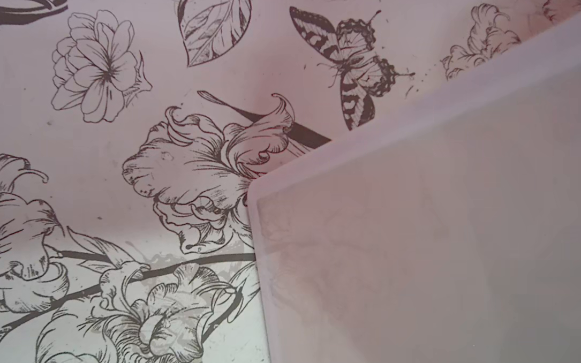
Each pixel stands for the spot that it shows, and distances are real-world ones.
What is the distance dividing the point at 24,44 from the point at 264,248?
17.3cm

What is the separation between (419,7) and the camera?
286 mm

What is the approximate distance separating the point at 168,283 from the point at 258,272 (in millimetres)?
51

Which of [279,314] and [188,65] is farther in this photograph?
[188,65]

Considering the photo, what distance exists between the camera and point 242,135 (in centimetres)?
22.1

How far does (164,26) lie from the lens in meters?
0.22

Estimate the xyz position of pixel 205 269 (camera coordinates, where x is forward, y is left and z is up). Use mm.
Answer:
(197, 49, -47)

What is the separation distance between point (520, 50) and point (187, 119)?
16.6 cm

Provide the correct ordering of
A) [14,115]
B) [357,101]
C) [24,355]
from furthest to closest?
1. [357,101]
2. [14,115]
3. [24,355]

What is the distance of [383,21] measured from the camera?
0.27 metres

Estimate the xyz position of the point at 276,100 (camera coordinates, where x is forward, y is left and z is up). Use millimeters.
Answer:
(233, 11, 48)

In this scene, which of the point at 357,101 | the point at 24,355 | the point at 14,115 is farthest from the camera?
the point at 357,101

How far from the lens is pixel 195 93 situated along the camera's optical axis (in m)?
0.22

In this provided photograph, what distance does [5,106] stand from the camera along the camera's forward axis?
0.590 ft

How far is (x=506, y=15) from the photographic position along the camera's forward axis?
1.025ft

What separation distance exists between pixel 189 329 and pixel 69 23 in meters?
0.18

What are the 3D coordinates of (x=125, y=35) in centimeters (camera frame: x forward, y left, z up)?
(21.0, 10.1, 8.2)

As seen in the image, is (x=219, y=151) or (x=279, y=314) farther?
(x=219, y=151)

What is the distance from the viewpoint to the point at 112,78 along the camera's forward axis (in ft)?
0.66

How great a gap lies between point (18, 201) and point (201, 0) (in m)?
0.16

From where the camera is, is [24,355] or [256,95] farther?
[256,95]

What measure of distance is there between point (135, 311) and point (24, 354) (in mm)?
56

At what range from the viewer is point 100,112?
0.20 meters
